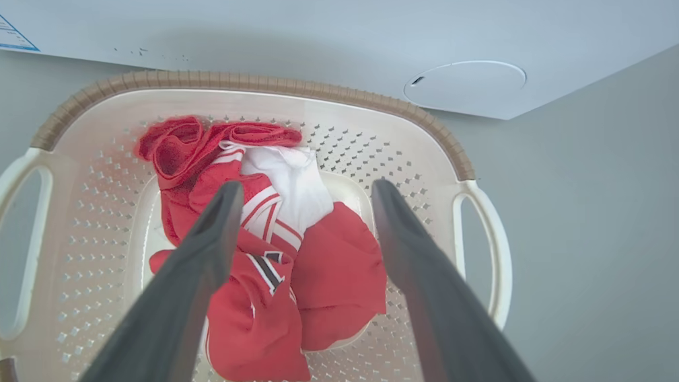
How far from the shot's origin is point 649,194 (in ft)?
1.62

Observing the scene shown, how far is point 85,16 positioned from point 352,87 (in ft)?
0.80

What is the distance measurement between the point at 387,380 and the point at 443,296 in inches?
9.33

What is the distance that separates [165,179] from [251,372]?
17.4cm

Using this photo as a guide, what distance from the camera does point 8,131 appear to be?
29.2 cm

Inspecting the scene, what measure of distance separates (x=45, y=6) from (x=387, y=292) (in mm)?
378

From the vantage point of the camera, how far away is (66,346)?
0.21m

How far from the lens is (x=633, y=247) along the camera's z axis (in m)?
0.47

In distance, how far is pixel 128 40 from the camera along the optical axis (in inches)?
10.67

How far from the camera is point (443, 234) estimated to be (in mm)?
274

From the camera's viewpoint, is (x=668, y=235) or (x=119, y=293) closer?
(x=119, y=293)

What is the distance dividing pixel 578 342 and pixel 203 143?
19.06 inches

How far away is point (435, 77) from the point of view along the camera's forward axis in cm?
32.5

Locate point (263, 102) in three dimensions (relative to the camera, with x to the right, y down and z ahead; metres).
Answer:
(-0.058, -0.068, 0.247)

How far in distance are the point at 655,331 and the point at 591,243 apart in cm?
14.2

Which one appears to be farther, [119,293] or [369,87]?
[369,87]

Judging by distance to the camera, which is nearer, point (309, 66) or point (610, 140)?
point (309, 66)

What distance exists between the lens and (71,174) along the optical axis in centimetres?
20.4

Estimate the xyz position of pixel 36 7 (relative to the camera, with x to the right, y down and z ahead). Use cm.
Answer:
(-23.9, -14.4, 22.8)

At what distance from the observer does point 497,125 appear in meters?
0.45

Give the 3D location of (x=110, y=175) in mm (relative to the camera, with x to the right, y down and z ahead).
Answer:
(-178, -11, 243)
